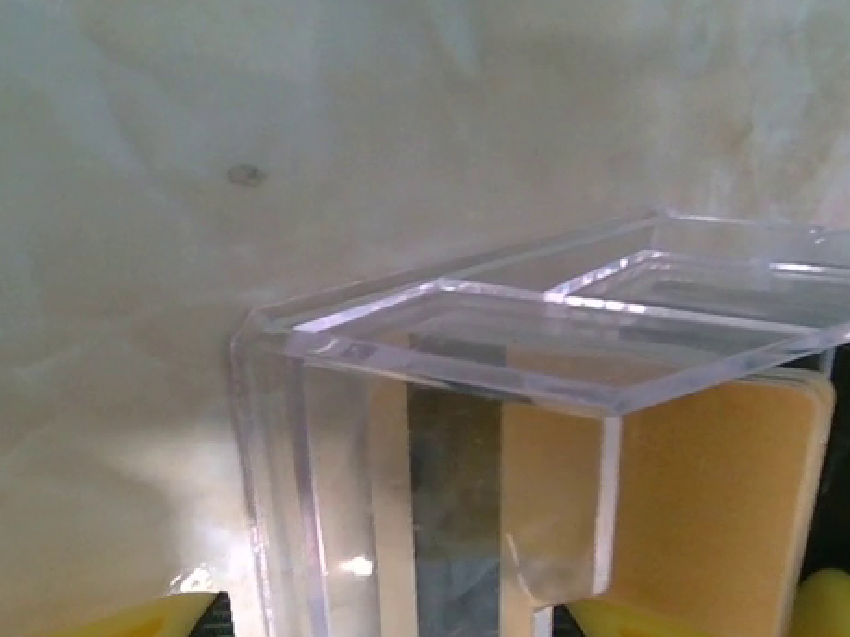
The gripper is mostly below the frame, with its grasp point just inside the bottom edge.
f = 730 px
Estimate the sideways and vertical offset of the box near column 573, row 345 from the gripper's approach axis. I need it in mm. To line the gripper up with the box near column 573, row 345 in its own frame, it should move 23 millimeters right and 33 millimeters up.
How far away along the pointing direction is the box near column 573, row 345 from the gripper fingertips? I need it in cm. Around 1.6 centimeters forward.
